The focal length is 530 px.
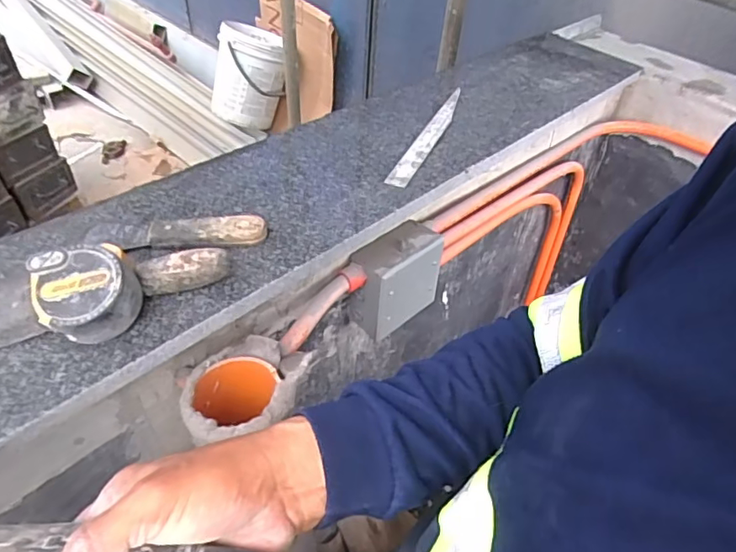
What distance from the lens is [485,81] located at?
0.839 metres

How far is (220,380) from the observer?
50.2 centimetres

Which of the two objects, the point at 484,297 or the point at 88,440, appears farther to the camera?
the point at 484,297

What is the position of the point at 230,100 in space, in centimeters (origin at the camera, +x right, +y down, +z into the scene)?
(-59.8, -76.3, 235.5)

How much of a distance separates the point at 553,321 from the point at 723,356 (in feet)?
0.521

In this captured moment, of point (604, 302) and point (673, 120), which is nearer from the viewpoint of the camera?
point (604, 302)

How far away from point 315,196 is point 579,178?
683 mm

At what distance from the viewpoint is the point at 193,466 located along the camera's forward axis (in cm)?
26.2

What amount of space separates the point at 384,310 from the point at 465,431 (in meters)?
0.355

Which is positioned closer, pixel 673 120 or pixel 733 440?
pixel 733 440

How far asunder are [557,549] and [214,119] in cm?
269.9

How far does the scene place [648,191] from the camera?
109.9cm

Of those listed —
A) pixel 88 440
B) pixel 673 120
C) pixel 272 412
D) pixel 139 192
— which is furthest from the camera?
pixel 673 120

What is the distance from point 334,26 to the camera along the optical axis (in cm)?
213.7

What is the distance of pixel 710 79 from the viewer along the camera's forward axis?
97.5cm

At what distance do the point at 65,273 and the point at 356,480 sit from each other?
10.72 inches

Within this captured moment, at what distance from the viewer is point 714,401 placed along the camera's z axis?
0.550 feet

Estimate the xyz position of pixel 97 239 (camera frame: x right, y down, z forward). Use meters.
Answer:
(-0.249, -0.034, 0.505)

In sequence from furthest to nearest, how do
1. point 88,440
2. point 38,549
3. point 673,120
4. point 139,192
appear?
point 673,120, point 139,192, point 88,440, point 38,549

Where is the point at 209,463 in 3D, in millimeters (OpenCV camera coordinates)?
(-77, 91, 265)

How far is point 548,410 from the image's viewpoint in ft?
0.808

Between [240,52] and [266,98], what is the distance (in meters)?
0.213

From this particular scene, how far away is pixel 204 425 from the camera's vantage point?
0.441 m
